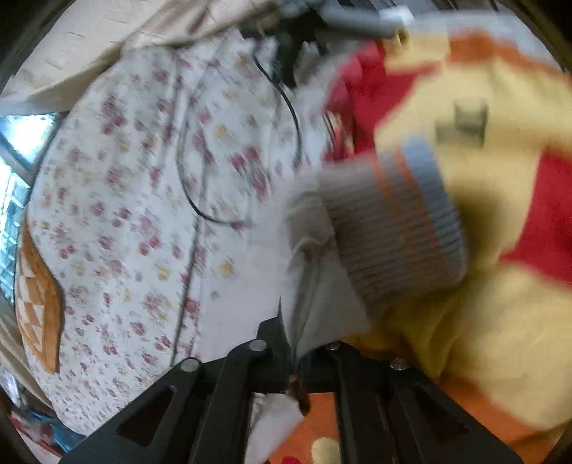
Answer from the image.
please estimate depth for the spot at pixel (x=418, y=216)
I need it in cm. Approximately 6.8 cm
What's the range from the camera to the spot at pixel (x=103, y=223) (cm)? Approximately 27.8 cm
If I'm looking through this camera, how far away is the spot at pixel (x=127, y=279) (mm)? Approximately 295 mm
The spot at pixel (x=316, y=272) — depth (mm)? Approximately 80 mm
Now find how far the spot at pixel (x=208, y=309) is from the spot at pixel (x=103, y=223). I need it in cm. Approximately 24.4 cm
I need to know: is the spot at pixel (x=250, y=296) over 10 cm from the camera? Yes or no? Yes
